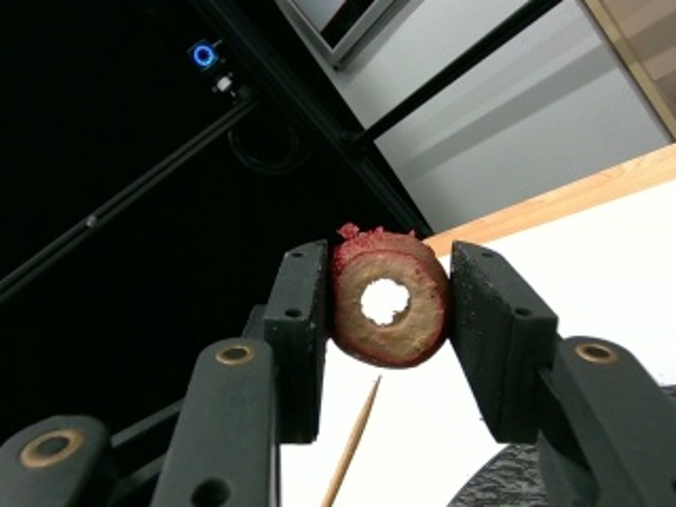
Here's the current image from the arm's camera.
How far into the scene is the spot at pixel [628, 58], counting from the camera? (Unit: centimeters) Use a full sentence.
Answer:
The estimated depth of the spot at pixel [628, 58] from the camera is 114.4 centimeters.
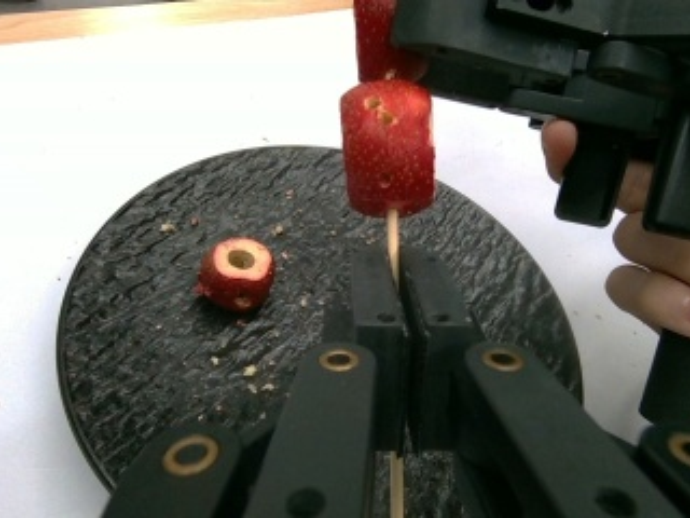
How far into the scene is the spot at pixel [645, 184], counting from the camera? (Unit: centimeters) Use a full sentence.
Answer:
The estimated depth of the spot at pixel [645, 184] from the camera is 14.8 centimeters.
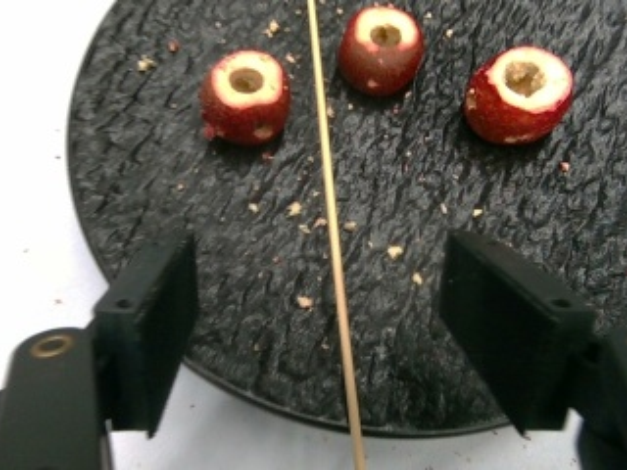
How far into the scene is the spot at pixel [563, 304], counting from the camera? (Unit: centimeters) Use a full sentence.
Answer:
The estimated depth of the spot at pixel [563, 304] from the camera is 7.2 centimeters.
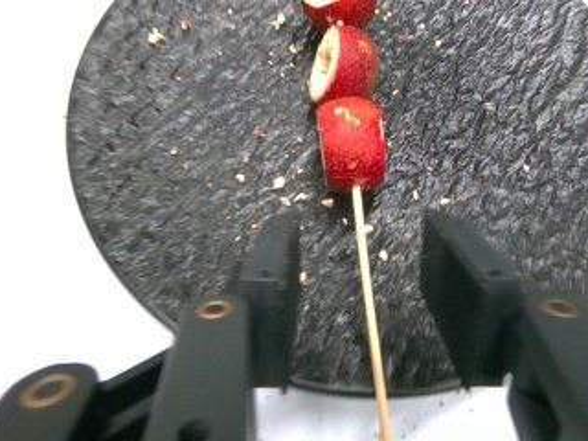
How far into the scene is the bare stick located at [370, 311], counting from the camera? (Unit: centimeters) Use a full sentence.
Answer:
The estimated depth of the bare stick located at [370, 311] from the camera is 11.2 centimeters.
